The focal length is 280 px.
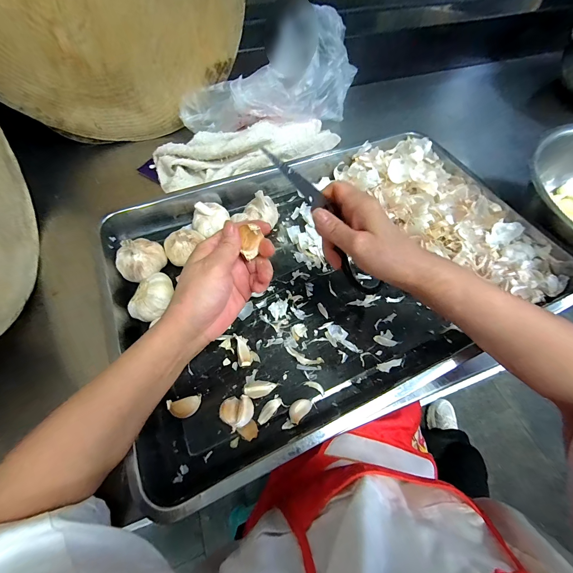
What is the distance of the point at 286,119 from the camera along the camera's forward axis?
0.506 meters

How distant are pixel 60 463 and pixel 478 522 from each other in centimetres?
33.6

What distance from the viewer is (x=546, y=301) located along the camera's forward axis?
379 mm

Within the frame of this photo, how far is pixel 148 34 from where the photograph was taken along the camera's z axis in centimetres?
42.7

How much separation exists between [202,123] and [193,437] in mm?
525

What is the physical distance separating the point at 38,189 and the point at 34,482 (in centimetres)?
44.7

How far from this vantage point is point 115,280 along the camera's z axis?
0.361 metres

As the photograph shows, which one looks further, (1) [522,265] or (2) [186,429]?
(1) [522,265]

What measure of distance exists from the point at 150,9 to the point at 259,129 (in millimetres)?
216

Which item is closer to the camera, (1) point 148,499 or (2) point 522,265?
(1) point 148,499

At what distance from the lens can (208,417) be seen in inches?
12.37

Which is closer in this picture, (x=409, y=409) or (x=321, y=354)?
(x=321, y=354)

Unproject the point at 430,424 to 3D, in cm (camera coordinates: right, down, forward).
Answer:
(51.9, 49.9, 99.8)

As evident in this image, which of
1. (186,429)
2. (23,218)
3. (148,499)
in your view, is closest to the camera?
(148,499)

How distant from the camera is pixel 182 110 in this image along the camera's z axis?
514 mm

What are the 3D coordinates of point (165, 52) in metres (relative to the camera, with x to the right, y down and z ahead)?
(-0.197, -0.381, 0.450)

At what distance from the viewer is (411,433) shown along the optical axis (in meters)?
0.475

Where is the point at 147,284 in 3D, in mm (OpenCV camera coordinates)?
(-176, -2, 349)

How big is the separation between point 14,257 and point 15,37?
0.992 feet

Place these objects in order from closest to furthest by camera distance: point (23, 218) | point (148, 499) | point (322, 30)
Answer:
point (148, 499), point (23, 218), point (322, 30)

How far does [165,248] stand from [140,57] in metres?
0.324

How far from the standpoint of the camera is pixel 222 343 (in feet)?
1.173

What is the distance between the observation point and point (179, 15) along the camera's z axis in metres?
0.421
